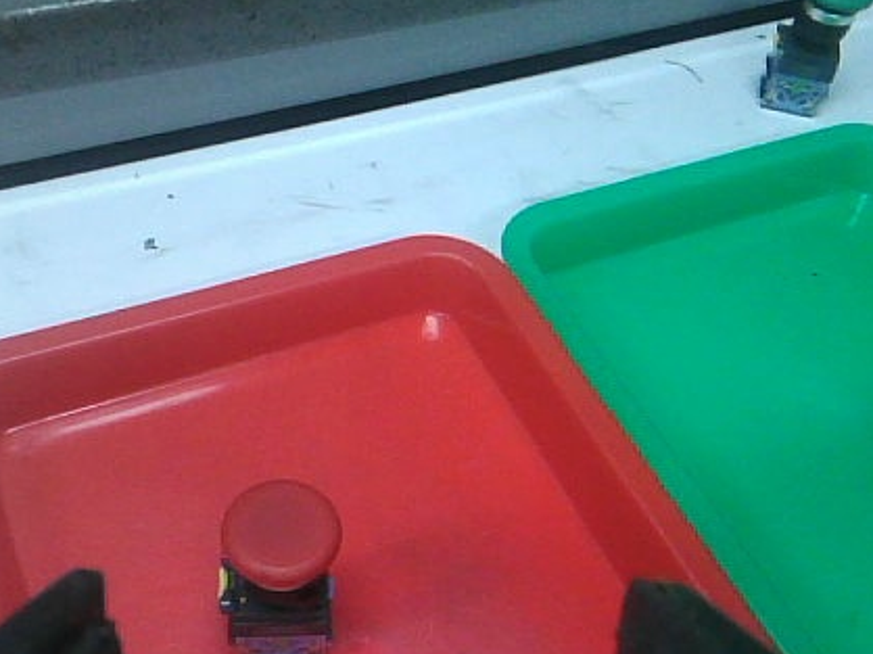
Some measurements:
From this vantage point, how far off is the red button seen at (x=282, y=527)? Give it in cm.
I'd say 32.5 cm.
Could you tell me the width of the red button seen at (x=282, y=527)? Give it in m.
Just about 0.037 m.
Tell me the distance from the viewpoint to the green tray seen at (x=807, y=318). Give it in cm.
Looks like 51.0 cm.
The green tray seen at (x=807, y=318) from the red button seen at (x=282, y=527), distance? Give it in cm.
Around 31.6 cm.
